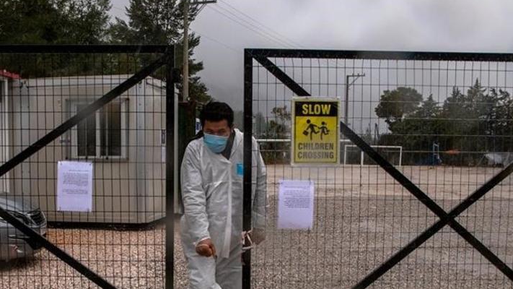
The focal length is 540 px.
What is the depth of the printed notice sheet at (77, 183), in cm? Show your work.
Endpoints: (74, 160), (74, 212)
True size ≈ 36.5 cm
Size in pixels = 212 - 160 = 52 px
Distance from the camera = focal length × true size / size in pixels = 540 × 36.5 / 52 = 379.0 cm
